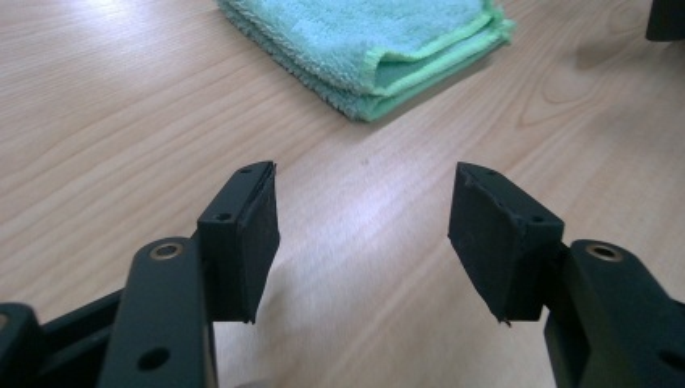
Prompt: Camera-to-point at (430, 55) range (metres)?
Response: 0.175

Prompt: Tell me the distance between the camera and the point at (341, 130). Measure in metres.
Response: 0.164

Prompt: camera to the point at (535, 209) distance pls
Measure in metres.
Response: 0.077

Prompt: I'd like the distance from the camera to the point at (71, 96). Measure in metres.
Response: 0.162

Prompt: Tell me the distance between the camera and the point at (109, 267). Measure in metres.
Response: 0.121

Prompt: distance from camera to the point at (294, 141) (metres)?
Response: 0.158

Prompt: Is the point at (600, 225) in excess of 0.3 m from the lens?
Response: nope

